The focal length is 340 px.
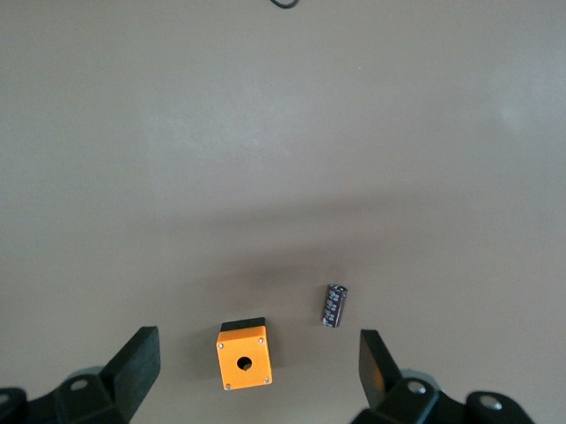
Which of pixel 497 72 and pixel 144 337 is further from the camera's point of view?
pixel 497 72

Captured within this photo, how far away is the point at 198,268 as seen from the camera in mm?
538

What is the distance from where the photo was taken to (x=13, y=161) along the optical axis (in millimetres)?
495

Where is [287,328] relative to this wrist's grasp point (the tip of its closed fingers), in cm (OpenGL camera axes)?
(1.5, -13.0, -39.9)

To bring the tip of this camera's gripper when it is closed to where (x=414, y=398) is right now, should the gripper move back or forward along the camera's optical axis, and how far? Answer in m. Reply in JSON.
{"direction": "back", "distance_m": 0.064}

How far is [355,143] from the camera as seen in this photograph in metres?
0.524

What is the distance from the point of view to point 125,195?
1.683ft

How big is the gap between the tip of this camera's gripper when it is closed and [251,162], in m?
0.382

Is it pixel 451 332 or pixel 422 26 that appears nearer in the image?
pixel 422 26

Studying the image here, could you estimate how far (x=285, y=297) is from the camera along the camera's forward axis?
554 mm

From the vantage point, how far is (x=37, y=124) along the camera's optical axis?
49.0 cm

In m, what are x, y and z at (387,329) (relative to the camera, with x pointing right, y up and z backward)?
(0.173, -0.195, -0.575)

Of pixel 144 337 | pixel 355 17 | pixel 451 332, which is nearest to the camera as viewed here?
pixel 144 337

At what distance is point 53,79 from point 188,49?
196 mm

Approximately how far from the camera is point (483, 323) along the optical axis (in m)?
0.585

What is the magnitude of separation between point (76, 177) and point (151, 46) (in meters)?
0.221

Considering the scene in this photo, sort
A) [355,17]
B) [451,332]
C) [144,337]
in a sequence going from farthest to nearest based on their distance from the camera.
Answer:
1. [451,332]
2. [355,17]
3. [144,337]

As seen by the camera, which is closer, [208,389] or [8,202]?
[8,202]

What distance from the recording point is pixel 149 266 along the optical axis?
53.2 cm

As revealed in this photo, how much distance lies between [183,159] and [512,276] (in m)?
0.573

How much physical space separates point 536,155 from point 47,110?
751 mm

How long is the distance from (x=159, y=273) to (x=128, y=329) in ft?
0.356

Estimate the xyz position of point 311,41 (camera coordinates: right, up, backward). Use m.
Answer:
(0.039, 0.252, -0.498)

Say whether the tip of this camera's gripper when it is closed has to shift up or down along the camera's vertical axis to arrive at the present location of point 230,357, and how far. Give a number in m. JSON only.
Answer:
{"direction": "down", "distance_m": 0.151}

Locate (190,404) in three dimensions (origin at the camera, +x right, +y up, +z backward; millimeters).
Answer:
(-160, -322, -573)

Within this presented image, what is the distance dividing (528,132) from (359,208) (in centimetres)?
29.6

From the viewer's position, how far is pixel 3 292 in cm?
52.3
